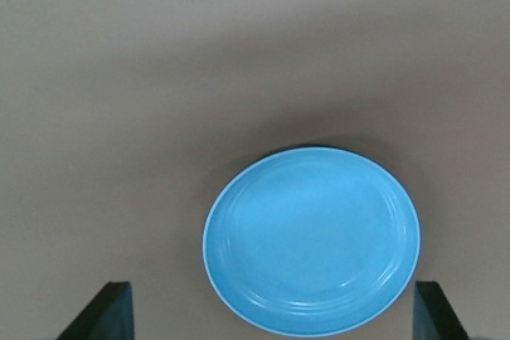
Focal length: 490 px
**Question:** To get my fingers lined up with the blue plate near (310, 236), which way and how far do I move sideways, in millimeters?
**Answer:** Right 15 mm

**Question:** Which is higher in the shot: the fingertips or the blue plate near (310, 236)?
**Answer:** The blue plate near (310, 236)

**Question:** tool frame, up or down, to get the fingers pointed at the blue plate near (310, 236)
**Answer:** Down

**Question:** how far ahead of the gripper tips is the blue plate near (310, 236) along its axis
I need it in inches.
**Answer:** 11 in

